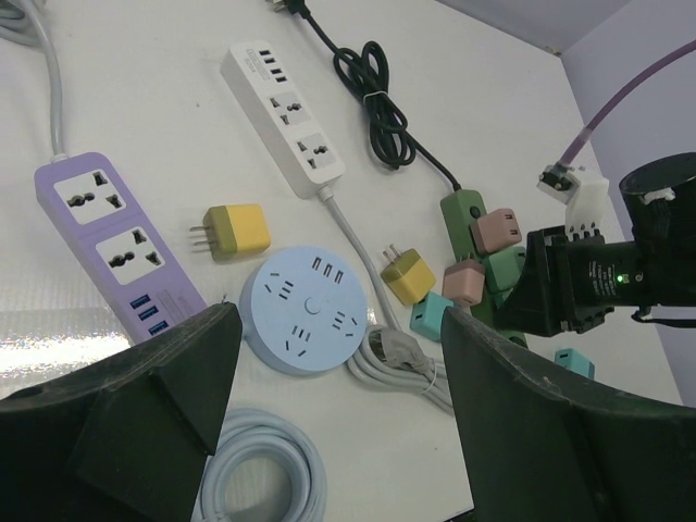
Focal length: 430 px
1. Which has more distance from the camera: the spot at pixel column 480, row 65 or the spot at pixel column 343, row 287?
The spot at pixel column 480, row 65
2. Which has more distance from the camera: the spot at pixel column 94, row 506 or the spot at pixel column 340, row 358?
The spot at pixel column 340, row 358
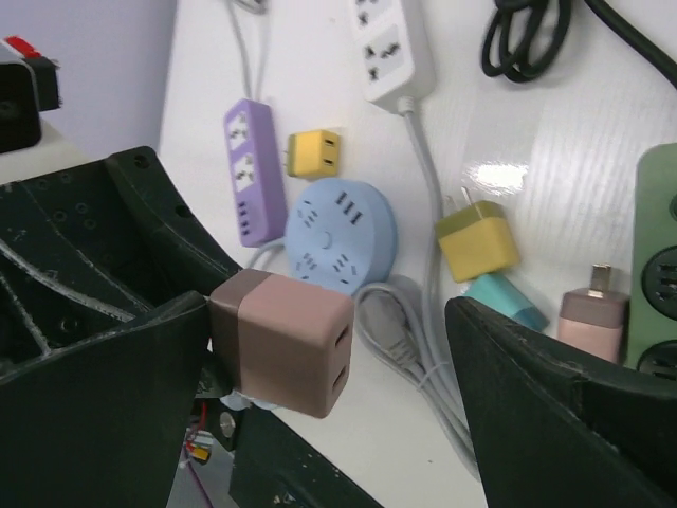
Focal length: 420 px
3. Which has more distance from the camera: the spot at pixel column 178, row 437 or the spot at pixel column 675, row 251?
The spot at pixel column 675, row 251
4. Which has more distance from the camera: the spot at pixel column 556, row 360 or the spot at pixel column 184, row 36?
The spot at pixel column 184, row 36
